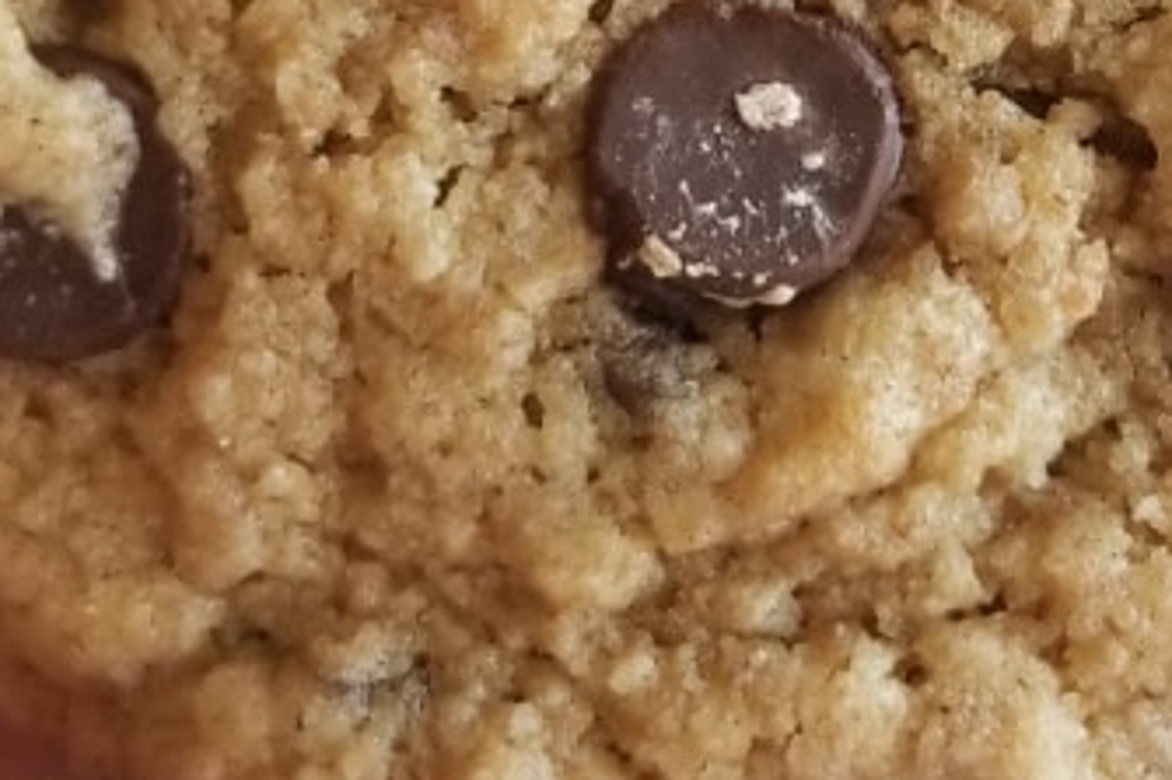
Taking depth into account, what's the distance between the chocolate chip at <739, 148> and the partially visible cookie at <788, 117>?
2 mm
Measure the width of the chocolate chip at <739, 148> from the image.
11 mm
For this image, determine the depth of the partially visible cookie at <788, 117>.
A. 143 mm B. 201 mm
B.
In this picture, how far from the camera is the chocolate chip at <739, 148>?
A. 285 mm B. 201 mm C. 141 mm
B.
